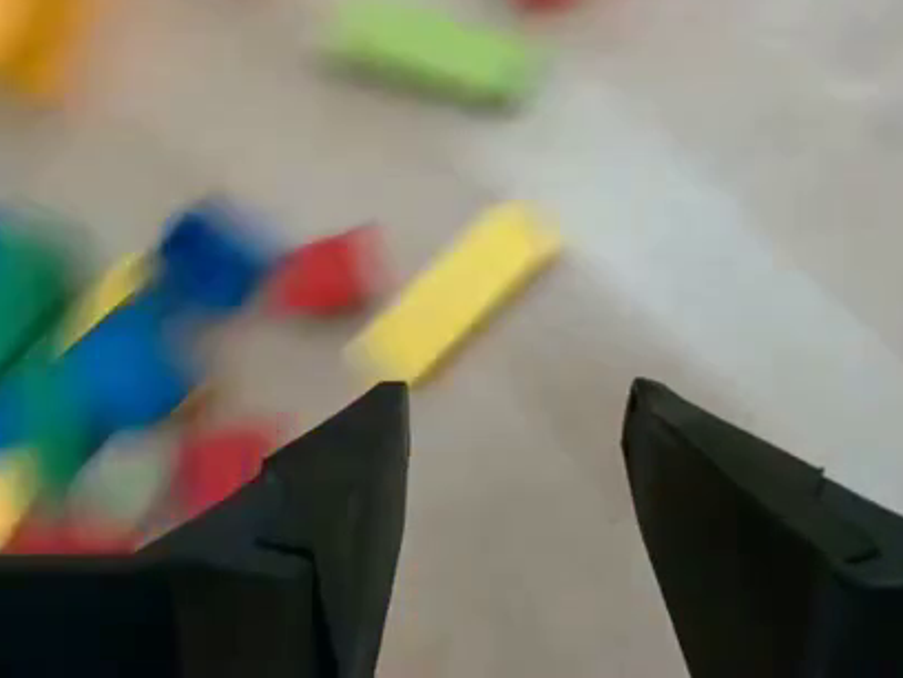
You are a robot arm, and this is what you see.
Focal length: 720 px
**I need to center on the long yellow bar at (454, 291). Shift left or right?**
That's left.

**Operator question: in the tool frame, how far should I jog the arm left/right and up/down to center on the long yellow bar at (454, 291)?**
You'd move 0.010m left and 0.033m down.

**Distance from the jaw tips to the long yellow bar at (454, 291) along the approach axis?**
0.131m ahead.

